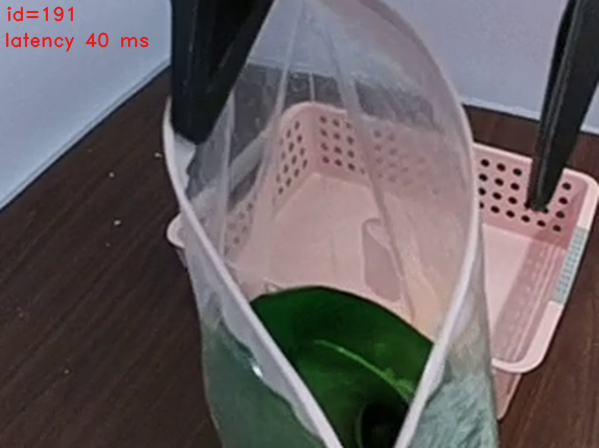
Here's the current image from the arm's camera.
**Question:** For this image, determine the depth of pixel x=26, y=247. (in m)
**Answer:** Roughly 0.612 meters.

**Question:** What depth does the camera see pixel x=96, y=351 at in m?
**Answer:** Roughly 0.503 meters.

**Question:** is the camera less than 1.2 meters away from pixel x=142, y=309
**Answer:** Yes.

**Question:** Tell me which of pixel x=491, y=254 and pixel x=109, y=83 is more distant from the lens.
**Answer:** Pixel x=109, y=83.

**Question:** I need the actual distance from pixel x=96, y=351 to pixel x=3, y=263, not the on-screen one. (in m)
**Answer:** Roughly 0.181 meters.

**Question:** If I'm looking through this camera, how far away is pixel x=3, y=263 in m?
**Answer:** Roughly 0.599 meters.

